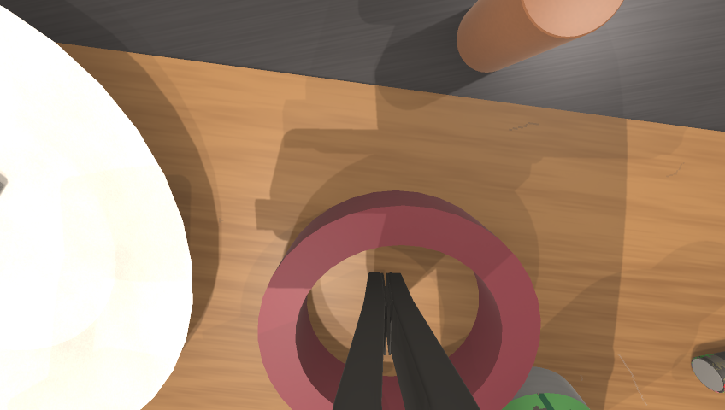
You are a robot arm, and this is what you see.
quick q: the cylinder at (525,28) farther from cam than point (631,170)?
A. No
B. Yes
A
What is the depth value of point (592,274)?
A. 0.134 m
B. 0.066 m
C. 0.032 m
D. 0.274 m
A
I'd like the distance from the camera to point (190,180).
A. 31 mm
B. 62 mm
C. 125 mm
C
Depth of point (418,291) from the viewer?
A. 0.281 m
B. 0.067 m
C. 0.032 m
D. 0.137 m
D
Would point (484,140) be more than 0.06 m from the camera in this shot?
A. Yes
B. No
A
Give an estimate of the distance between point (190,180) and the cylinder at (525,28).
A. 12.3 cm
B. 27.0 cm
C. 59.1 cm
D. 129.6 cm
A
